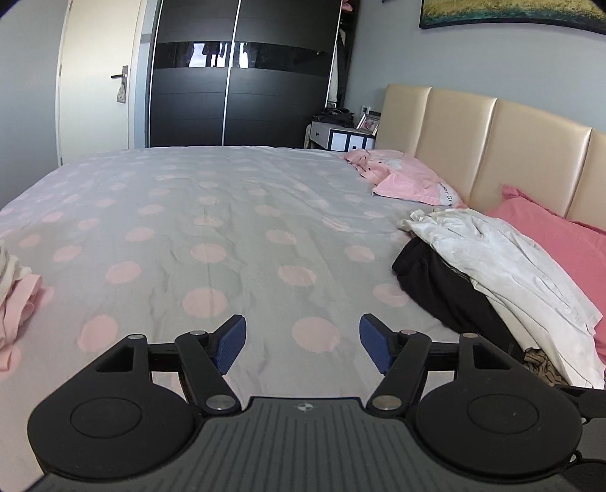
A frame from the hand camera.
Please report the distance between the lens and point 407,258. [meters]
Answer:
0.587 m
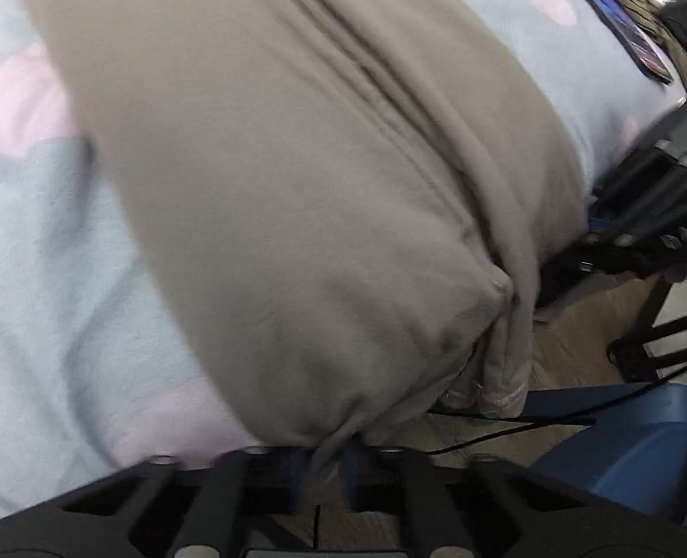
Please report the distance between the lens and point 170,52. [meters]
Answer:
0.117 m
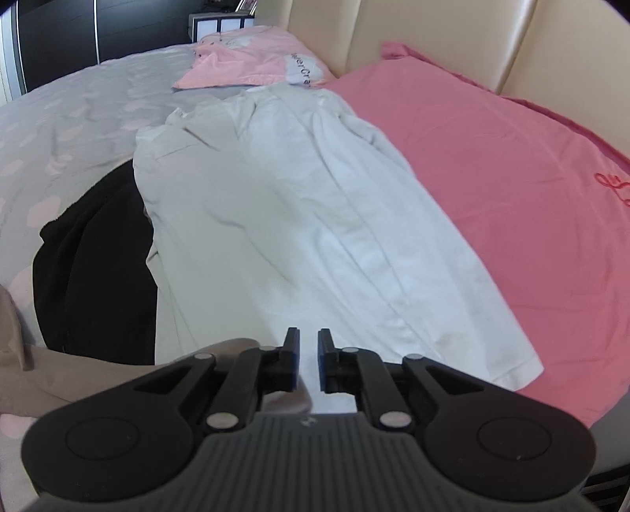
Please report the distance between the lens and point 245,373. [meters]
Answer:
0.078 m
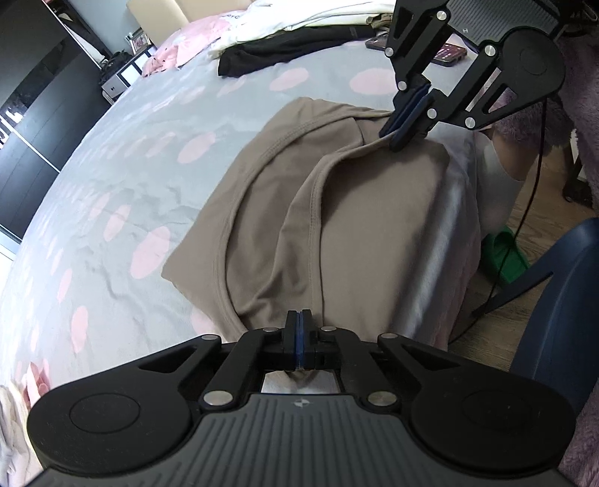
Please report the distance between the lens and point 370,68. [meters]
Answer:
0.326 m
